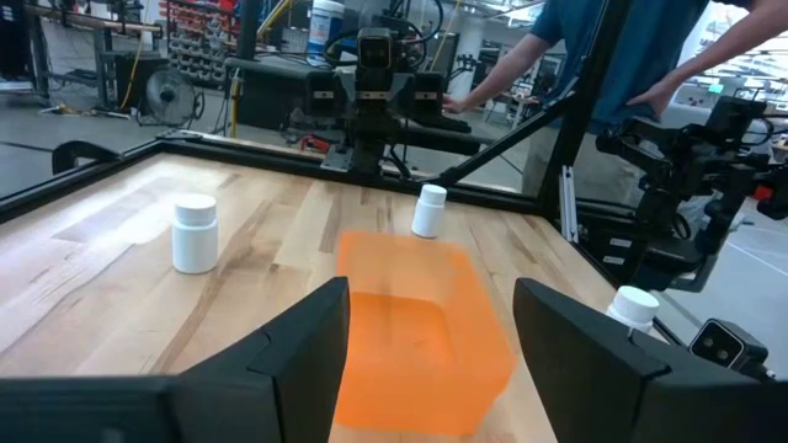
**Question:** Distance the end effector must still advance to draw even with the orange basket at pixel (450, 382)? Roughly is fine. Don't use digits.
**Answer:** ten centimetres

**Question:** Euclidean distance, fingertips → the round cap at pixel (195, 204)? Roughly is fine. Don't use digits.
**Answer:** thirty-three centimetres

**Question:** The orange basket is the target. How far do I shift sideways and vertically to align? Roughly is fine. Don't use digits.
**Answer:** right by two centimetres, down by twelve centimetres

